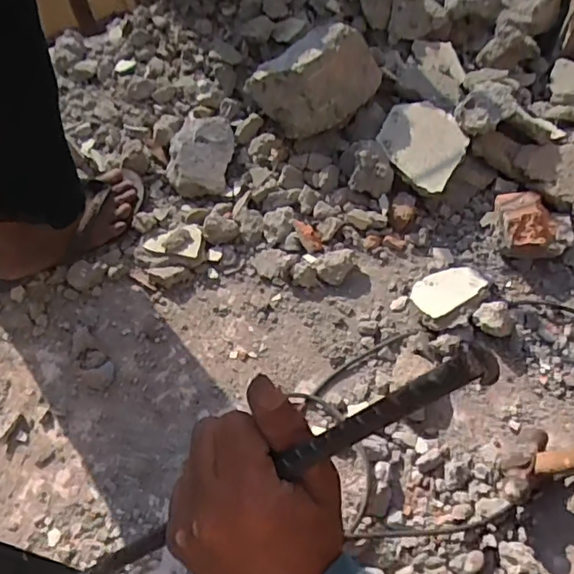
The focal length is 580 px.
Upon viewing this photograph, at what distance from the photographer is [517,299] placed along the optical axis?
0.781 meters

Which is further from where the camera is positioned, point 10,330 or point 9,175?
point 10,330

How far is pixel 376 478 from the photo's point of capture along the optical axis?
653 millimetres

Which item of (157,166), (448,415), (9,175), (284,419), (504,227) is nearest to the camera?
(284,419)

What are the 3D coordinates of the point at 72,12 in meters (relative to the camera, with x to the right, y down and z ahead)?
(-0.680, -0.869, 1.816)

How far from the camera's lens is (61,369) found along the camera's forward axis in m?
0.778

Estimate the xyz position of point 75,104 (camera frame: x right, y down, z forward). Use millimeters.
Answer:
(-379, -327, 1033)

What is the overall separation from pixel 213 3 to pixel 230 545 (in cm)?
100.2

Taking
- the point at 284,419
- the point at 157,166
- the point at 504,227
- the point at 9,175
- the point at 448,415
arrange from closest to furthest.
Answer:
the point at 284,419
the point at 9,175
the point at 448,415
the point at 504,227
the point at 157,166

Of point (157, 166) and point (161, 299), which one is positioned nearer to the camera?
point (161, 299)

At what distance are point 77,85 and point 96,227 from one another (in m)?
0.361

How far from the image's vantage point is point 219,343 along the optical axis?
78.6cm

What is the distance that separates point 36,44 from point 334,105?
0.453 m

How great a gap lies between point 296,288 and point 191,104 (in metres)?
0.393

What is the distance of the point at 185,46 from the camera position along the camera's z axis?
1.039 m

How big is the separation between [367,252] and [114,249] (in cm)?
37.6

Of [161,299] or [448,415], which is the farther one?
[161,299]

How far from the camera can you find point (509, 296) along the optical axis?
2.572ft

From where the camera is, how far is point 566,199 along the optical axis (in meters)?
0.830

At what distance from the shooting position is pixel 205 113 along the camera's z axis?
93.9 centimetres

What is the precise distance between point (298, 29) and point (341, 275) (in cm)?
47.5

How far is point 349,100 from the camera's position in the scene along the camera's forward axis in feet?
2.937

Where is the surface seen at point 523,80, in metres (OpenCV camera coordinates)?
(0.401, -0.350, 0.954)
